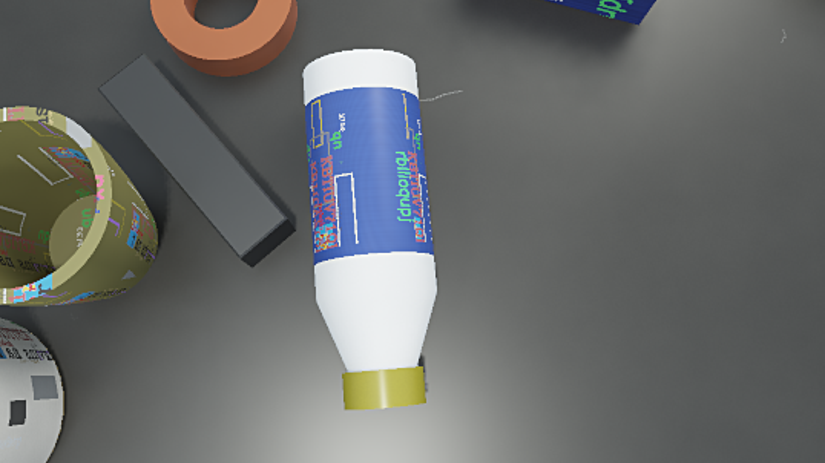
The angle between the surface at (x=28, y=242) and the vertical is 8 degrees.
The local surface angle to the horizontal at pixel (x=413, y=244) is 41 degrees.
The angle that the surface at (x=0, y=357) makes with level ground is 90 degrees.
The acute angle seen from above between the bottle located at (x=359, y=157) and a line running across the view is 85 degrees.
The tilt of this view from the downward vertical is 10 degrees.
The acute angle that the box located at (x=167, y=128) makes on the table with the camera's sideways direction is 48 degrees.
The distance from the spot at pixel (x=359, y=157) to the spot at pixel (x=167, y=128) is 8 cm.
